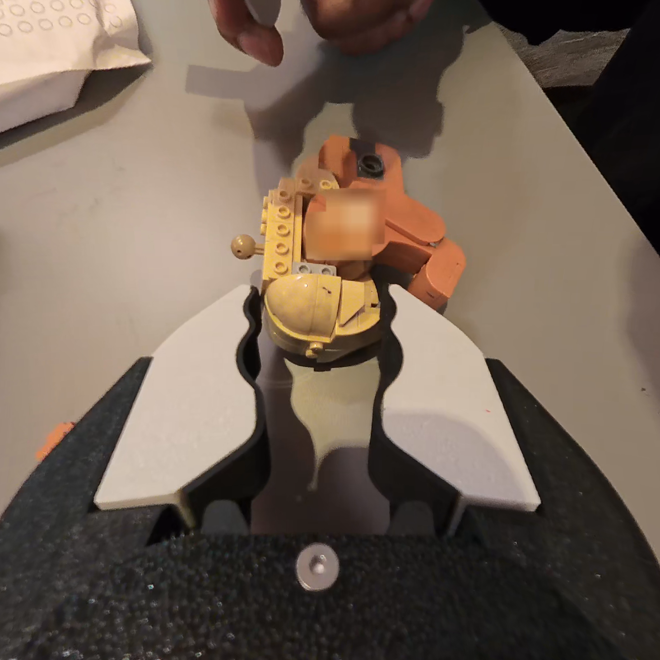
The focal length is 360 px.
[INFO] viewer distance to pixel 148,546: 2 in.
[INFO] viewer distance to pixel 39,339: 6 in.
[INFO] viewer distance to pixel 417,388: 3 in.
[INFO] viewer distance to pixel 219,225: 7 in.
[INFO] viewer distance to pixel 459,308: 7 in.
